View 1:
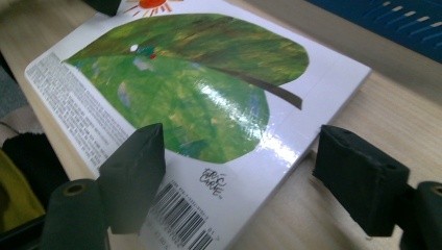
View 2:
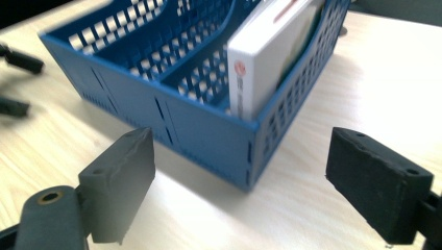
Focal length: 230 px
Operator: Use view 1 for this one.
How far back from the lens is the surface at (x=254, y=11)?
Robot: 15.9 cm
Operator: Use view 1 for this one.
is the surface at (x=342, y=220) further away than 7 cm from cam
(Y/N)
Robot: Y
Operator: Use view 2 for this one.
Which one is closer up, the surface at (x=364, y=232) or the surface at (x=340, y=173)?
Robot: the surface at (x=340, y=173)
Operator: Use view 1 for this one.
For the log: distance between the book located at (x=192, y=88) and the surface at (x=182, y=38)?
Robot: 4.4 cm
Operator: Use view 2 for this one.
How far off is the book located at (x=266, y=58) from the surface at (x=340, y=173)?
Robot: 6.9 cm
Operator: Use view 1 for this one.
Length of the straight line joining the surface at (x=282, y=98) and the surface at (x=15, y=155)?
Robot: 23.2 cm
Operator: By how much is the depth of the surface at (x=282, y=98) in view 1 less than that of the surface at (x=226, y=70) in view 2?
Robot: 15.6 cm
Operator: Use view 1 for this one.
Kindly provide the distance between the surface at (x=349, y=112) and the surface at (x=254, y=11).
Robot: 9.5 cm
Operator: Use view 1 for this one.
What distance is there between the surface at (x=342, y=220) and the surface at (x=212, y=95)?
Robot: 7.9 cm
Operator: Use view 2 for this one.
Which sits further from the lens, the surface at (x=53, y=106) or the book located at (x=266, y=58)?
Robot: the surface at (x=53, y=106)
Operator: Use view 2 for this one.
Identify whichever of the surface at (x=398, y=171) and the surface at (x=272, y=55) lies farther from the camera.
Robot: the surface at (x=272, y=55)
